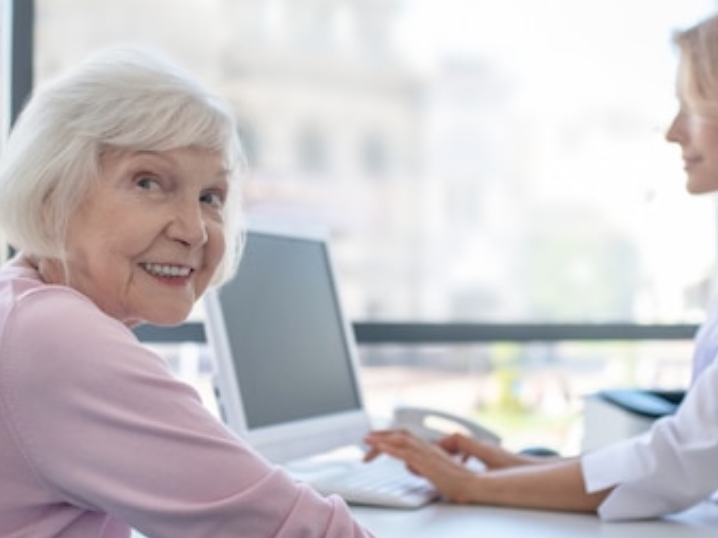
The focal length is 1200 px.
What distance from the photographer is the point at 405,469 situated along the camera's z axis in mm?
1989

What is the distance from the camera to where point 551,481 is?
1743 millimetres

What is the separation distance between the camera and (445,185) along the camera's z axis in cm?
330

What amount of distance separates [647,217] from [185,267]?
246 cm

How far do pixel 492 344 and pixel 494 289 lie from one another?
155 millimetres

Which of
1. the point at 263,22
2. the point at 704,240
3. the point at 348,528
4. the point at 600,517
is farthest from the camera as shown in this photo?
the point at 704,240

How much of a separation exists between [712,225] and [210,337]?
2.26 metres

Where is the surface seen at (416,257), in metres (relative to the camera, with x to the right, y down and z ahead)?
(0.15, -0.03, 3.23)

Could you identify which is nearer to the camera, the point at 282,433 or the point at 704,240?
the point at 282,433

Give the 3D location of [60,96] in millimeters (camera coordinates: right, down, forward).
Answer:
(-308, -178, 1254)

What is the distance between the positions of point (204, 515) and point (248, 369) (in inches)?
32.7

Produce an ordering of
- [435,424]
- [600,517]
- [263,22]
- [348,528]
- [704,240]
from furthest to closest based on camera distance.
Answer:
[704,240] > [263,22] > [435,424] > [600,517] > [348,528]

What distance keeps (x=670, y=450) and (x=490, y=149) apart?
1.81 meters

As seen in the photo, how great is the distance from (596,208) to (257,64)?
1096mm

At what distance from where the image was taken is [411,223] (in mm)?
3252

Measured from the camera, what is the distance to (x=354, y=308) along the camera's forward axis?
3.13 metres

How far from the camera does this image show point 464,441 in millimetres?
1995

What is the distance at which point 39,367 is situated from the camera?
1.08m

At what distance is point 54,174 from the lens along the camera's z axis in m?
1.23

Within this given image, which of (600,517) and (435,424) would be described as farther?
(435,424)

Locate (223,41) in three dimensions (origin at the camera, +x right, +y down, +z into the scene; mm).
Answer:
(-338, -566, 3028)

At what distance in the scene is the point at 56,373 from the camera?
3.52ft

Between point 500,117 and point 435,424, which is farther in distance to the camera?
point 500,117
